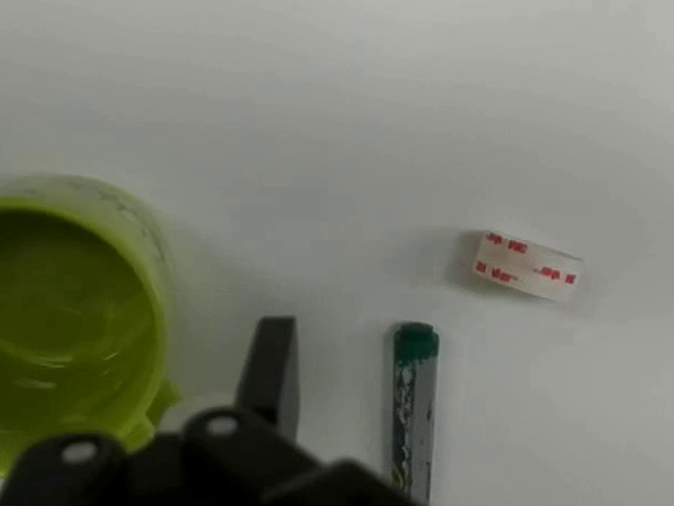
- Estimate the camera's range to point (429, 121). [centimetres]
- around 34.4 cm
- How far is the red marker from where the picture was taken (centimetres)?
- This photo doesn't show any red marker.
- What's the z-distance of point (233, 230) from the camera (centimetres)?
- around 33.9 cm
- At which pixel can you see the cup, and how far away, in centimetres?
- (11, 337), 32.3 cm
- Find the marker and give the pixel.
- (413, 414)
